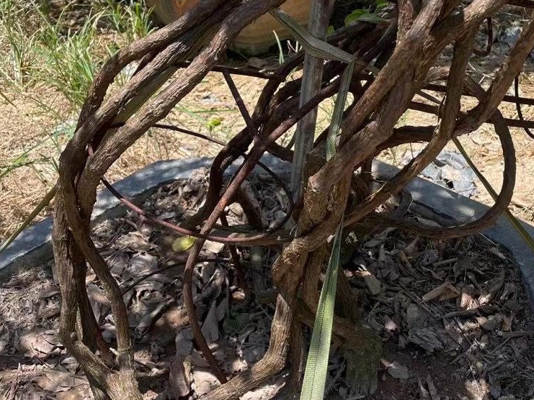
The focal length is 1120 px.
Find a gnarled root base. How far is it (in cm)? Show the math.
Pixel: (362, 360)
Edges: (361, 324), (362, 395)
Size in pixels = √((362 - 361)² + (395 - 324)²) = 71 px
True size ≈ 10.5 cm
Depth = focal length × true size / size in pixels = 1120 × 10.5 / 71 = 165.6 cm
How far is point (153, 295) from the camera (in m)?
1.789
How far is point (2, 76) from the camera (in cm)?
266.7
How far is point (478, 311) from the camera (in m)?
1.722
